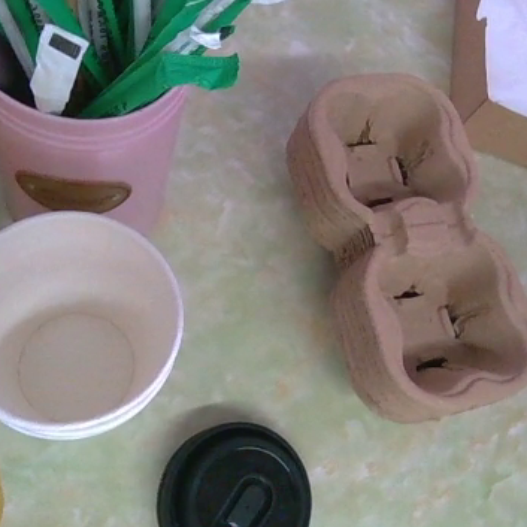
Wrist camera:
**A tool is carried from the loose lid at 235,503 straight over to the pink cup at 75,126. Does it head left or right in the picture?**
Left

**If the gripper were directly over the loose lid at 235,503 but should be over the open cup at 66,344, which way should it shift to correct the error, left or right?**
Left

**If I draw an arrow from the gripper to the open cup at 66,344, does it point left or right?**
Left

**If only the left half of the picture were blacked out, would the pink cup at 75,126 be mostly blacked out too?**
Yes

